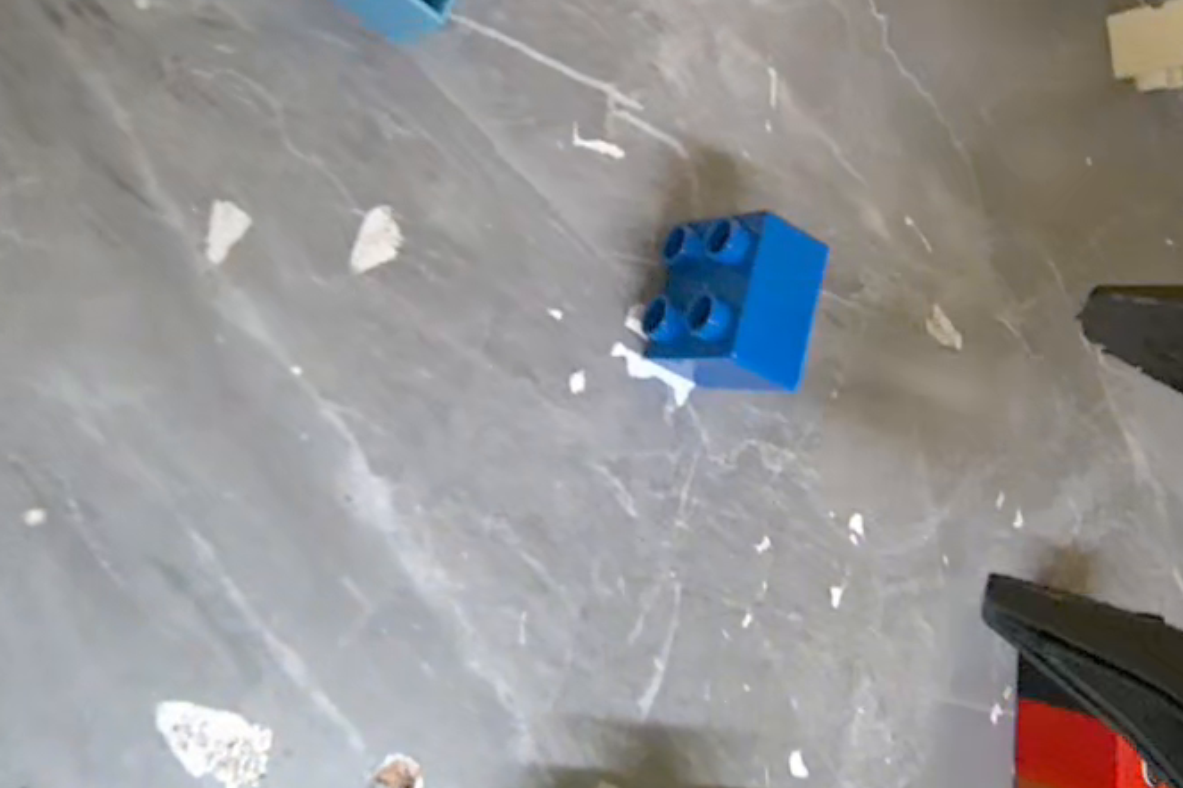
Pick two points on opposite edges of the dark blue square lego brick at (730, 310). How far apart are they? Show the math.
Physical size: about 3.5 cm
Edges: (714, 385), (751, 215)
Size in pixels = sqrt((751 - 714)^2 + (385 - 215)^2) = 174 px
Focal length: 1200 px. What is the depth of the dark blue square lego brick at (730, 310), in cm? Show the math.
Depth = focal length * physical size / size in pixels = 1200 * 3.5 / 174 = 24.1 cm
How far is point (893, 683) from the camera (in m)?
0.30
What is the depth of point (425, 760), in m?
0.23
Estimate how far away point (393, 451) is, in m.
0.23
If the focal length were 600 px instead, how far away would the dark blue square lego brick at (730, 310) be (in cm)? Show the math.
Depth = focal length * physical size / size in pixels = 600 * 3.5 / 174 = 12.1 cm
